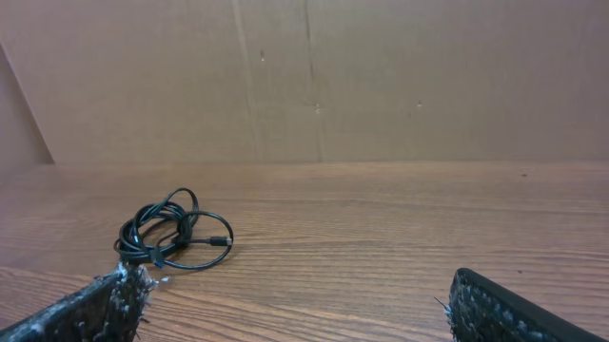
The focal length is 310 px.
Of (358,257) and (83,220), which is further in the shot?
(83,220)

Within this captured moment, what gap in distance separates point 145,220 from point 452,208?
0.451 m

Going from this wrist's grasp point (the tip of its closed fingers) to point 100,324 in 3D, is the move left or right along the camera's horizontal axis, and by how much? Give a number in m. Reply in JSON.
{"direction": "left", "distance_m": 0.049}

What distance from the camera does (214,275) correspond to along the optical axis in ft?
1.248

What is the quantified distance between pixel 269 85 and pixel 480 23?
1.239 feet

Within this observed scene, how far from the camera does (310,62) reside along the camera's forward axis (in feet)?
1.903

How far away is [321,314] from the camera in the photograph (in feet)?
1.008

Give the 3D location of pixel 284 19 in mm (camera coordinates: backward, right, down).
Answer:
(-564, -32, -275)

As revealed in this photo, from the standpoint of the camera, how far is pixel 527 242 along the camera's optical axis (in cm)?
35.8

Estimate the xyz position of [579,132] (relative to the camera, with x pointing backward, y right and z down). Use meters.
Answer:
(-0.501, 0.454, -0.061)

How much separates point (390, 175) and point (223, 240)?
313 mm

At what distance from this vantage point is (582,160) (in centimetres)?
51.5

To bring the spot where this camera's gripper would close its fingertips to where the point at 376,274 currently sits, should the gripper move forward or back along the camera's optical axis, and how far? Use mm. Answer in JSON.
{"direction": "forward", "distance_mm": 252}

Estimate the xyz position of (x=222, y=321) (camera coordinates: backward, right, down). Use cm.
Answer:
(-31.6, -8.2, 15.7)

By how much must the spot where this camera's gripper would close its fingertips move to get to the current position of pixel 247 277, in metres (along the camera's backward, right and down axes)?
(-0.274, -0.064, 0.095)

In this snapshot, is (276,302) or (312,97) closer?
(276,302)

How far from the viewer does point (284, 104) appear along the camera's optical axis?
2.061ft

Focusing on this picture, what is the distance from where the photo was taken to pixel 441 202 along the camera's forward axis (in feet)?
1.504

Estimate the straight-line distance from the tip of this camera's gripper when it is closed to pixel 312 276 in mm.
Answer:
277

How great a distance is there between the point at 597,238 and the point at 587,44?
298mm

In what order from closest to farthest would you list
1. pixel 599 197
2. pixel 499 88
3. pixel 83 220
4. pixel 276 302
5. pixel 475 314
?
pixel 475 314 → pixel 276 302 → pixel 599 197 → pixel 499 88 → pixel 83 220

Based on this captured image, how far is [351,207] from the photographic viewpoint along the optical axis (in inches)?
18.89

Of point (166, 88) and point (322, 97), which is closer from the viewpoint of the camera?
point (322, 97)

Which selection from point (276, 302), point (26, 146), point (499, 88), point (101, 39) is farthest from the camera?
point (26, 146)

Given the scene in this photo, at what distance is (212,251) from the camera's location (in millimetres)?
425

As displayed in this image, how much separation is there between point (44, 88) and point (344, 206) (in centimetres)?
85.3

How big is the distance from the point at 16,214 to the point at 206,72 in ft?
1.589
